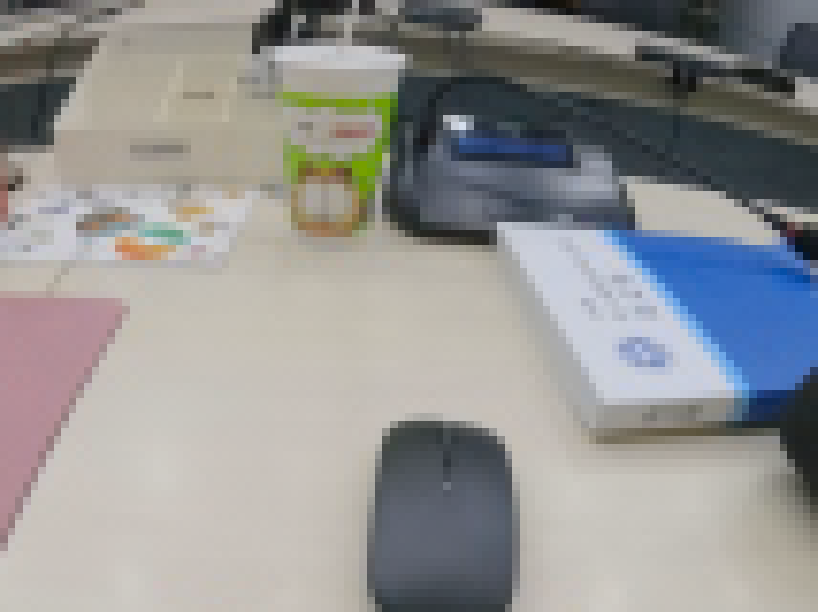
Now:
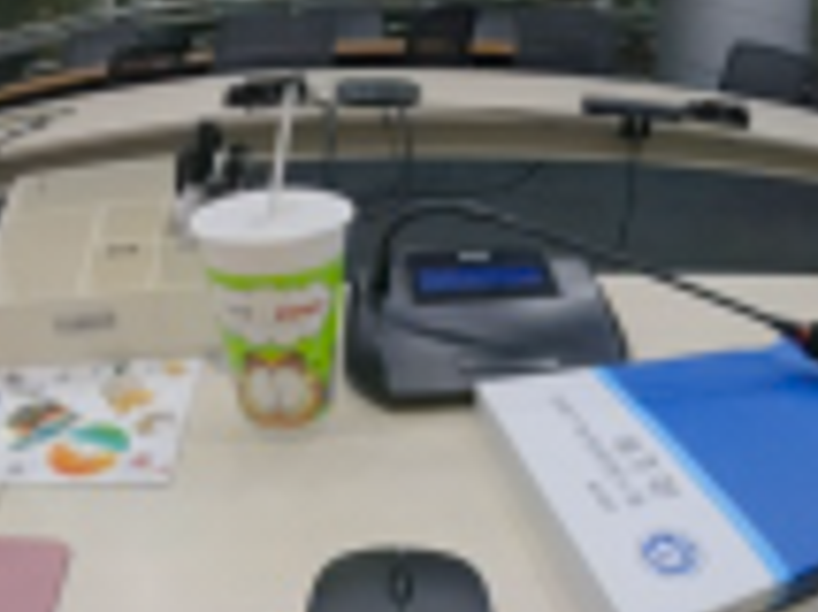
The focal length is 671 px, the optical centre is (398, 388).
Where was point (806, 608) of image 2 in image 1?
[767, 435]
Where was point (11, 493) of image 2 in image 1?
[77, 268]
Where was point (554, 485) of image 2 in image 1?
[552, 295]
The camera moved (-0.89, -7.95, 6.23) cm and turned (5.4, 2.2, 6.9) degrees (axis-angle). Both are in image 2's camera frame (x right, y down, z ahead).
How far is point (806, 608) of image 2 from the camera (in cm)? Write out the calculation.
In image 1: (767, 435)
Lens distortion: too large to triangulate
Estimated depth ~ 29.0 cm
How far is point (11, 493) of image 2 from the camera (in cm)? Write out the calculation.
In image 1: (77, 268)
Lens distortion: too large to triangulate
Estimated depth ~ 35.8 cm
